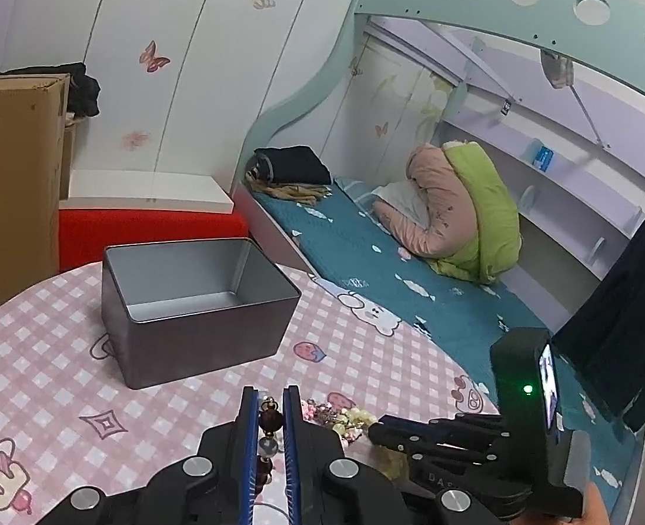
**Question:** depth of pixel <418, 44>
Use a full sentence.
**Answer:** Seen from the camera, pixel <418, 44> lies at a depth of 167.6 cm.

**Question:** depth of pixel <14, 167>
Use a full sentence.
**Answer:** Seen from the camera, pixel <14, 167> lies at a depth of 55.2 cm.

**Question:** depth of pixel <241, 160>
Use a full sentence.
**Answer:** Seen from the camera, pixel <241, 160> lies at a depth of 163.8 cm.

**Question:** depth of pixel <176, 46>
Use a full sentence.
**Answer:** Seen from the camera, pixel <176, 46> lies at a depth of 119.4 cm.

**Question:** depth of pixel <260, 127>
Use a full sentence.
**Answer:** Seen from the camera, pixel <260, 127> lies at a depth of 157.7 cm.

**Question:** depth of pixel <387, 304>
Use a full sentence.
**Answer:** Seen from the camera, pixel <387, 304> lies at a depth of 111.0 cm.

